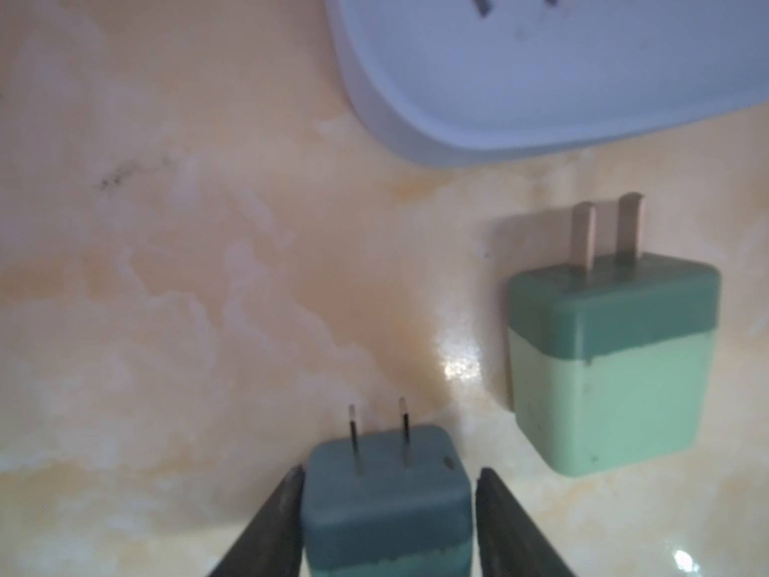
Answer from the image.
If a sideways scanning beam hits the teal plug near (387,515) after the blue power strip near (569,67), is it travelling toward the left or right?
left
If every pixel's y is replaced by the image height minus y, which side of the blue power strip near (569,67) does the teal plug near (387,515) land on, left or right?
left
